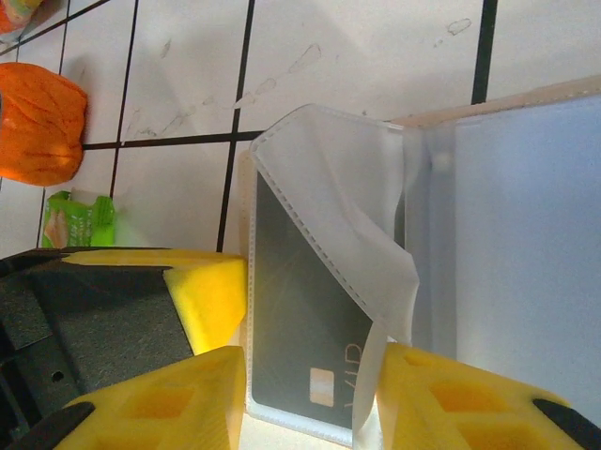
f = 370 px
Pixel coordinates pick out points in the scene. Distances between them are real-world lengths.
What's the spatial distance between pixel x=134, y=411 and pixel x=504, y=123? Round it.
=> Somewhere around 0.11 m.
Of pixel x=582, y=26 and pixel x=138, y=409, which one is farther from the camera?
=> Pixel x=582, y=26 is more distant.
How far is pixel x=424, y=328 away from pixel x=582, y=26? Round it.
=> Roughly 0.09 m in a straight line.
